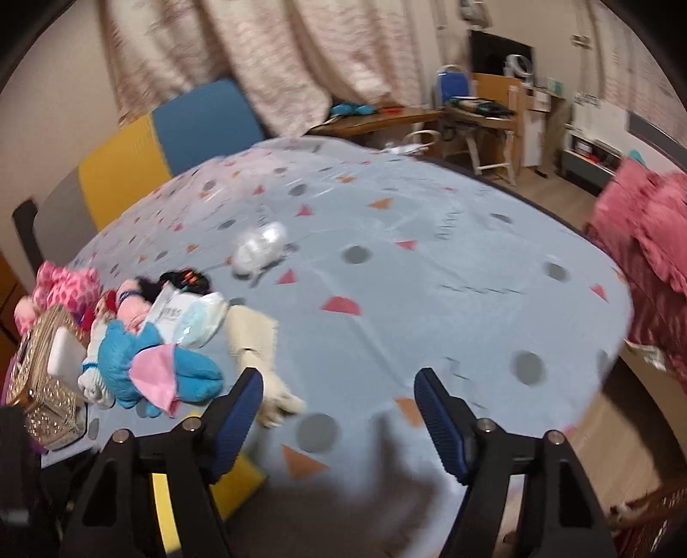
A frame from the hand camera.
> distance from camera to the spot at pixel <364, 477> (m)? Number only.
0.140
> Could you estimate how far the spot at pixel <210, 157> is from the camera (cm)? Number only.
78.8
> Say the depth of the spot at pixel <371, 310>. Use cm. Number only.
23.8
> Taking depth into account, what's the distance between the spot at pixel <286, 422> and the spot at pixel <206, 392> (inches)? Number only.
2.9
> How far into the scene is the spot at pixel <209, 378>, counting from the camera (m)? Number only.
0.193
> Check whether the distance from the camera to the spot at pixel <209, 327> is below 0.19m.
No.
